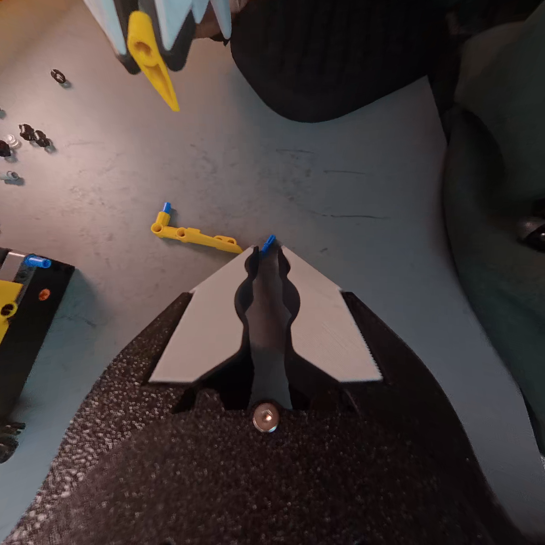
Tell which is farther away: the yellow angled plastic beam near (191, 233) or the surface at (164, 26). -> yellow angled plastic beam near (191, 233)
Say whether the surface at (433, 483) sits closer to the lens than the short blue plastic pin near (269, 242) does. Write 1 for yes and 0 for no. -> 1
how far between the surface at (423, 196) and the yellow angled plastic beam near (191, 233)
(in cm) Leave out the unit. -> 17
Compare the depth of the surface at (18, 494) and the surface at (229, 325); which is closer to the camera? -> surface at (229, 325)
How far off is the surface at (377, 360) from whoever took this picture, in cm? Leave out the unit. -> 7
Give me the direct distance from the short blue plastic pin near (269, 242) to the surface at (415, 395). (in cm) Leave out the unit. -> 12
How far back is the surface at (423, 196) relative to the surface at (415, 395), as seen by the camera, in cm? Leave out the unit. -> 12
